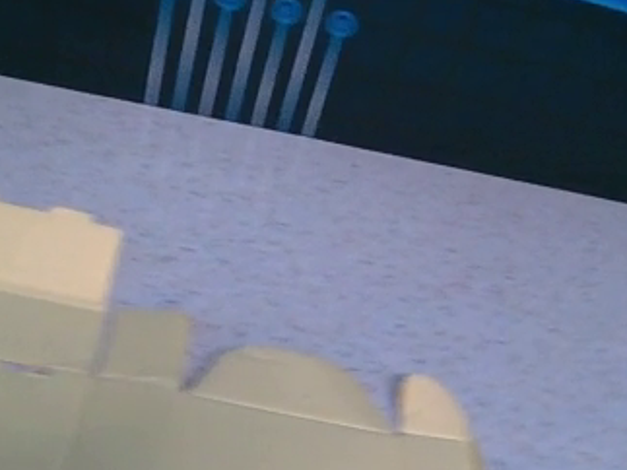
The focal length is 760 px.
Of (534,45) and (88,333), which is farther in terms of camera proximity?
(534,45)

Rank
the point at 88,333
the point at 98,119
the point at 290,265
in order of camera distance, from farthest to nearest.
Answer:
the point at 98,119, the point at 290,265, the point at 88,333

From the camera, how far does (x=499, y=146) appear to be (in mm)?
564

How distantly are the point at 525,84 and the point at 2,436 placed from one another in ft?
1.338

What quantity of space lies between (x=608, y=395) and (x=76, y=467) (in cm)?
28.4

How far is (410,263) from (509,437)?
0.424ft

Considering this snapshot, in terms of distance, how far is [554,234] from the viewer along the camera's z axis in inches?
21.07

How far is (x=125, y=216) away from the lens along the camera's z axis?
41.9cm

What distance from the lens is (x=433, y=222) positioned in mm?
502

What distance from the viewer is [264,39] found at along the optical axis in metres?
0.499

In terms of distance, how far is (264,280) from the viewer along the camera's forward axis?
1.341 feet

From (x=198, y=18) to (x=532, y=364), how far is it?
29.4cm

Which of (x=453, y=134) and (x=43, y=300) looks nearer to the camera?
(x=43, y=300)

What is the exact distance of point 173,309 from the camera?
0.369 meters

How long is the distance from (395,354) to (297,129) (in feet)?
0.682

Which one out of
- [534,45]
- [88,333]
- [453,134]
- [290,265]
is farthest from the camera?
[453,134]

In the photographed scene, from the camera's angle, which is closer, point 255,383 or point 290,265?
point 255,383

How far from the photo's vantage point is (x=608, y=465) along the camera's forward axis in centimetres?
37.2

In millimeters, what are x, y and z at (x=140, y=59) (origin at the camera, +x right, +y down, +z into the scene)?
(-113, -114, 499)

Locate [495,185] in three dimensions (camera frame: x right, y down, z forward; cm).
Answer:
(13.7, -3.7, 56.8)

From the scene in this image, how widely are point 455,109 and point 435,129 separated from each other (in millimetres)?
20

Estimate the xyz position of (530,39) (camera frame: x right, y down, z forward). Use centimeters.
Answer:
(14.8, -13.2, 51.6)

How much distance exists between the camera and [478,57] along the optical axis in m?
0.520
